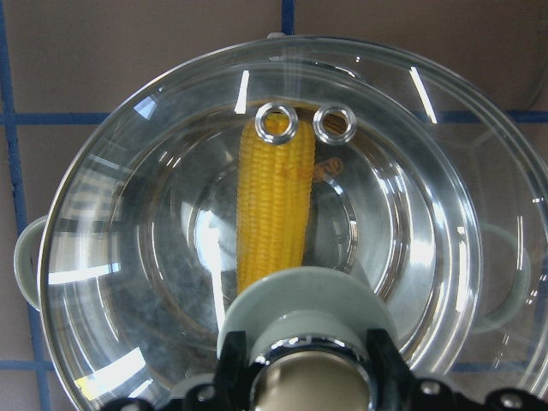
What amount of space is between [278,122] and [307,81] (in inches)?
1.13

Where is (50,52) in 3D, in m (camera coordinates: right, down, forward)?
(-0.191, -0.126, 0.330)

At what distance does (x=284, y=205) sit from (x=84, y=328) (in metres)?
0.135

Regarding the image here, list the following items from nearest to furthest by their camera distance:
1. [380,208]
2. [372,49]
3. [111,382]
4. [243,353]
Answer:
[243,353], [372,49], [111,382], [380,208]

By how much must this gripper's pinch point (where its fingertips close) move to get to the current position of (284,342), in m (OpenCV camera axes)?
(-0.009, -0.013, -0.027)

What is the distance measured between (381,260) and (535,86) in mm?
205

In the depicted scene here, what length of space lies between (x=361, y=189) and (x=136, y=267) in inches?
6.49

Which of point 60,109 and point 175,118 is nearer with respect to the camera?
point 175,118

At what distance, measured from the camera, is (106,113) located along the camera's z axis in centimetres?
33.9

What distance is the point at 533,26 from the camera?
323mm

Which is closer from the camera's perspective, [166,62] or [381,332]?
[381,332]

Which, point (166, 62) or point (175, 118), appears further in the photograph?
point (166, 62)

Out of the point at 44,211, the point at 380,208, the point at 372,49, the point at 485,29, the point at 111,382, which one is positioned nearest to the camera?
the point at 372,49

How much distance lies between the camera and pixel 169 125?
0.221 metres

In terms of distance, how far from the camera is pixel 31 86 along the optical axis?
335 millimetres

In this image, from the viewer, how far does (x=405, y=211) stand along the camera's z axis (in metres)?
0.263

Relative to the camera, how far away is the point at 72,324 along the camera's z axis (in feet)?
0.675

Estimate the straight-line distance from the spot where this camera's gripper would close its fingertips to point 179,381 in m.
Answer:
0.125

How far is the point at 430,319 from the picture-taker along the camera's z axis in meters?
0.245

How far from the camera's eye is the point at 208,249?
0.969 ft

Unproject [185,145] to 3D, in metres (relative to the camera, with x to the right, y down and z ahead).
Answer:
(-0.058, -0.036, 0.244)

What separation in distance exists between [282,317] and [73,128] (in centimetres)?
28.4

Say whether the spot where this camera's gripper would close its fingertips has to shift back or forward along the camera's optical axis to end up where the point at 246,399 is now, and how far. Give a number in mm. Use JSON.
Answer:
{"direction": "back", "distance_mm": 28}

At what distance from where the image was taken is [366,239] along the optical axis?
11.64 inches

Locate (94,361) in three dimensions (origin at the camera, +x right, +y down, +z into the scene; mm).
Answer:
(-100, 86, 213)

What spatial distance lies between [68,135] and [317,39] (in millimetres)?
254

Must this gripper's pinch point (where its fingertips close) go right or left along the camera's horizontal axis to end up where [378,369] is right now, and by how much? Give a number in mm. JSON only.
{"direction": "right", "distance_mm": 23}
